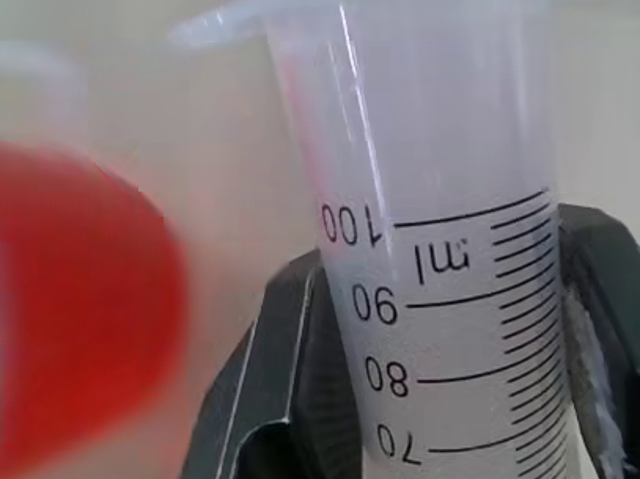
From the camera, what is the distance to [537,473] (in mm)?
79

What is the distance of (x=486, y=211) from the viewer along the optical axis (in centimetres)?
6.9

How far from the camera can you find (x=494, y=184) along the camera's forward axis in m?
0.07

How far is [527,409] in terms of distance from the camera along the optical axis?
77 millimetres

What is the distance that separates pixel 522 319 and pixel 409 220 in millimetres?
19

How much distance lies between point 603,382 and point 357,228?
32mm

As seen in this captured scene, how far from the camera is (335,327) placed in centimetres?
7.8

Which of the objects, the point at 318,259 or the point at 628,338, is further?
the point at 318,259

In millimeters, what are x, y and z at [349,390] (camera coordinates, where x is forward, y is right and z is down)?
(79, 4, 19)

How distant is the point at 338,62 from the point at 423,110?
0.01 m

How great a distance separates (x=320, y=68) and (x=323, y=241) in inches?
0.83

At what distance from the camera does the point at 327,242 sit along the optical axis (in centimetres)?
7.7

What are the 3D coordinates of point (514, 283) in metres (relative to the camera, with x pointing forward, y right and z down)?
(0.072, 0.023, 0.005)

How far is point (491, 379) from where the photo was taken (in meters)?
0.07

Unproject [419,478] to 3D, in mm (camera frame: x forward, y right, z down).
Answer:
(80, 13, 31)

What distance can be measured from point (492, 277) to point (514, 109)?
0.02 meters

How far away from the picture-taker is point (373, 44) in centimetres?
6.7

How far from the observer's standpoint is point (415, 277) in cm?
7.1

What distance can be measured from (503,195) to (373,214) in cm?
1.5
